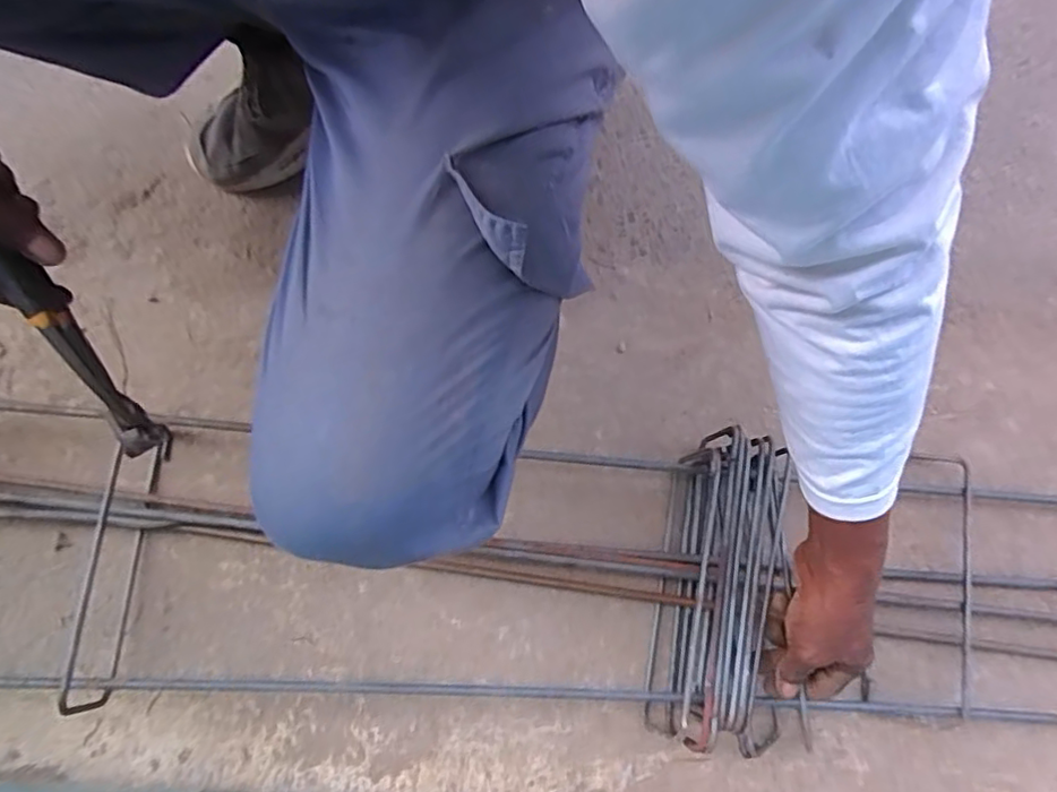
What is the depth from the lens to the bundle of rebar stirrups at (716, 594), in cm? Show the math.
Edge pixels: (735, 426), (708, 753)
Physical span across the line of sight ~ 29.5 cm
Apparent span = sqrt((735 - 708)**2 + (753 - 426)**2) = 328 px
Focal length ~ 660 px
Depth = focal length * physical span / apparent span = 660 * 29.5 / 328 = 59.4 cm
